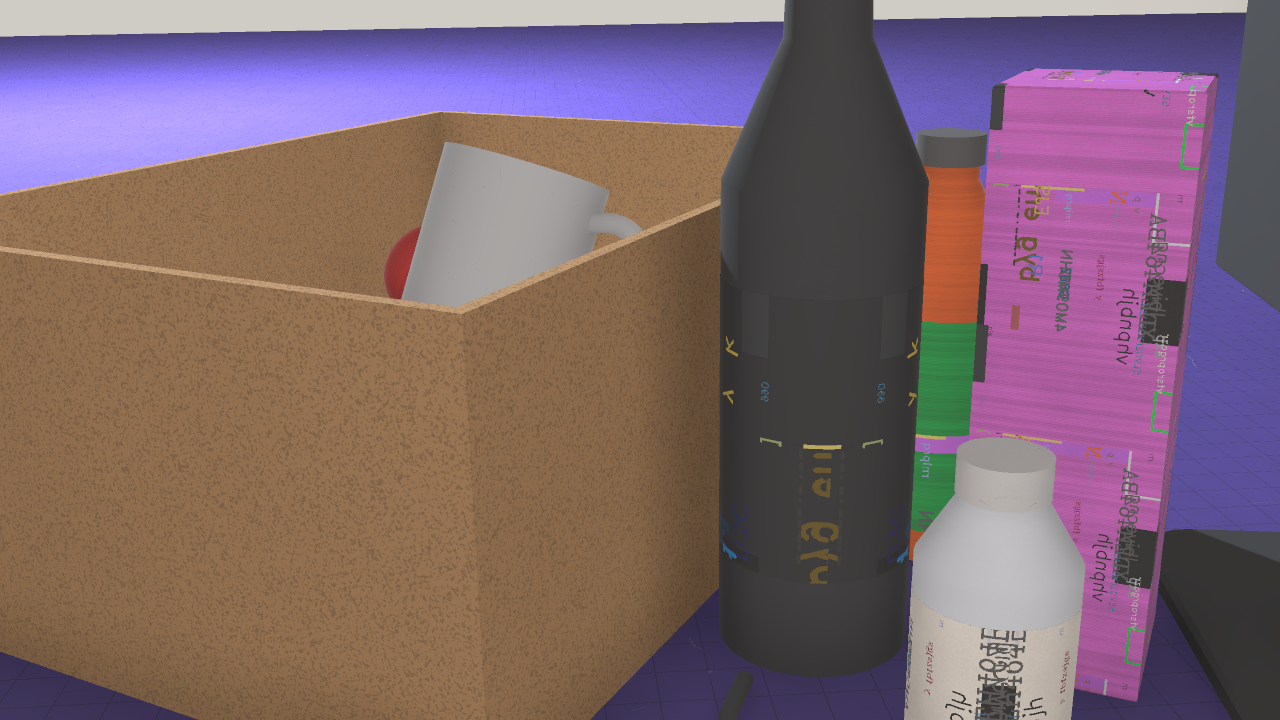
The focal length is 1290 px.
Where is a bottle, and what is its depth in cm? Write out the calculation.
Position in the image: (995, 594)
Edge pixels: (912, 576), (1083, 585)
Apparent size = sqrt((1083 - 912)**2 + (585 - 576)**2) = 171 px
Real size ~ 5.1 cm
Depth = focal length * real size / apparent size = 1290 * 5.1 / 171 = 38.5 cm
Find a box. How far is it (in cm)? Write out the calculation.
Position in the image: (1095, 319)
Edge pixels: (974, 363), (1181, 388)
Apparent size = sqrt((1181 - 974)**2 + (388 - 363)**2) = 209 px
Real size ~ 7.0 cm
Depth = focal length * real size / apparent size = 1290 * 7.0 / 209 = 43.2 cm
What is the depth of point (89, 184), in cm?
60.1
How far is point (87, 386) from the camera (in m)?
0.453
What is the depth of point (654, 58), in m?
3.312
